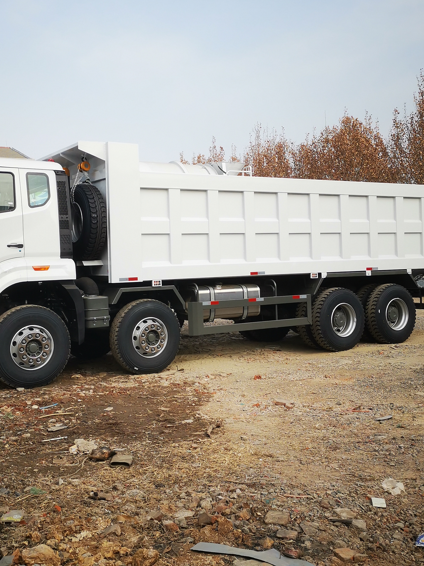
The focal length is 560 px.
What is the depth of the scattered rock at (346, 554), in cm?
311.3
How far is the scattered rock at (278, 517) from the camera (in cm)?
349.4
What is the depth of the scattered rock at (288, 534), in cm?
331.6
